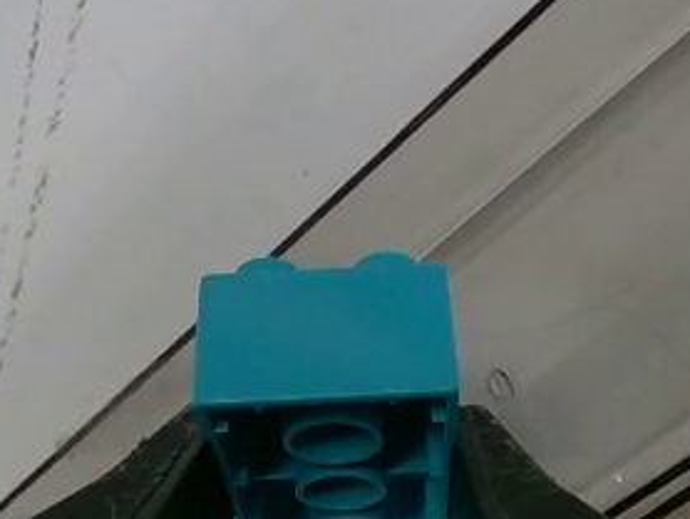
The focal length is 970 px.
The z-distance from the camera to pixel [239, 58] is twenty-seven centimetres.
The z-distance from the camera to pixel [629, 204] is twenty-two centimetres.
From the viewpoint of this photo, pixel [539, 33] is eighteen centimetres away.
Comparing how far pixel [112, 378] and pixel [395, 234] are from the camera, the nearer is pixel [395, 234].
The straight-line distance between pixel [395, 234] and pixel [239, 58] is seven centimetres.
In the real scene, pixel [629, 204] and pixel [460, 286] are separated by four centimetres, point to point.
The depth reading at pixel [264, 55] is twenty-seven centimetres.
